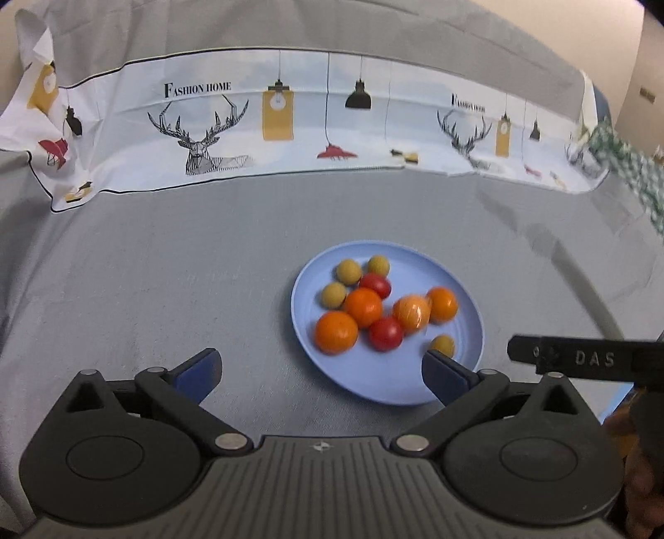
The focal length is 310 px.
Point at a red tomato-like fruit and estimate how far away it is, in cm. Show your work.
Location: (386, 332)
Edge pixels: (370, 342), (401, 326)
Apparent span = √((401 - 370)² + (342 - 326)²) = 35 px
Actual span ≈ 3.2 cm
Distance from the camera = focal length · actual span / apparent span = 310 · 3.2 / 35 = 28.3 cm
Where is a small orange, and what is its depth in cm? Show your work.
Location: (335, 336)
Edge pixels: (319, 348), (351, 317)
Apparent span = √((351 - 319)² + (348 - 317)²) = 45 px
Actual span ≈ 4.0 cm
Distance from the camera = focal length · actual span / apparent span = 310 · 4.0 / 45 = 27.6 cm
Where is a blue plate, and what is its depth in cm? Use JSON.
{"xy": [390, 377], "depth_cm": 26.8}
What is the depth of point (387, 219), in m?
0.444
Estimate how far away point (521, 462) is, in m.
0.047
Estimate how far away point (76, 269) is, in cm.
29.2
